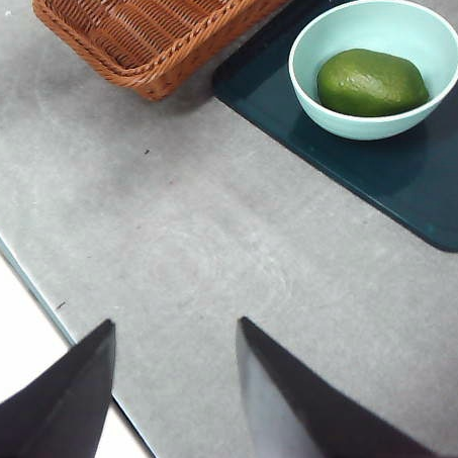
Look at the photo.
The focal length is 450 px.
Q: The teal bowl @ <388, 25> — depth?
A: 36.8 centimeters
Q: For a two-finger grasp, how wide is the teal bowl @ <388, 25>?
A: 11.9 centimeters
